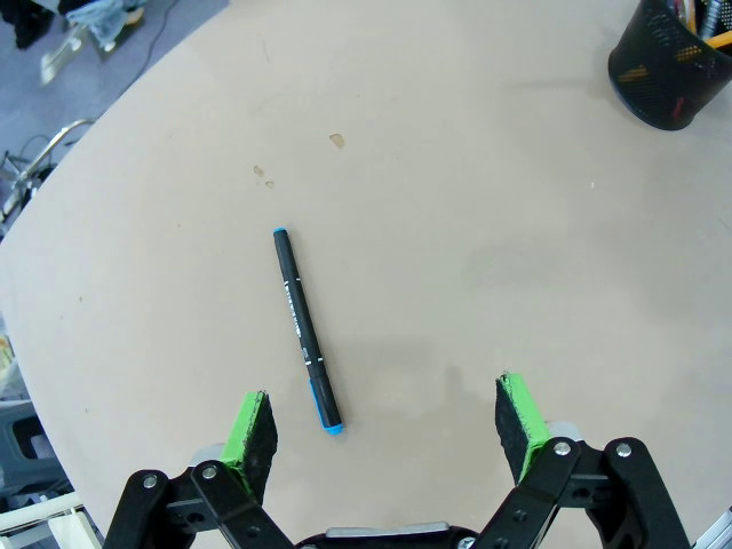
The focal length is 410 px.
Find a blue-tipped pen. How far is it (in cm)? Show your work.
Position in the image: (305, 329)
Opposite edges: (276, 229), (334, 433)
Size in the image = sqrt((334 - 276)^2 + (433 - 229)^2) = 212 px
True size: about 13.0 cm
Depth = focal length * true size / size in the image = 410 * 13.0 / 212 = 25.1 cm
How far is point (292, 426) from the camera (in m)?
0.25
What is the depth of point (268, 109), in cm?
27.5
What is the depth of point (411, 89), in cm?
25.9
